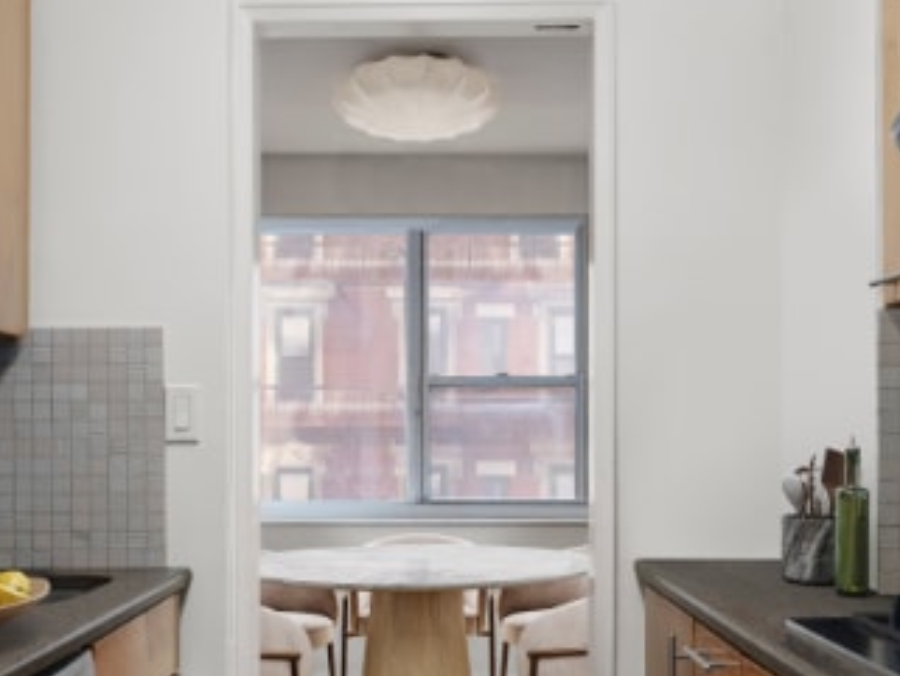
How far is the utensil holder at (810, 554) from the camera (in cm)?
235.4
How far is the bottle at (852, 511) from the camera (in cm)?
223.4
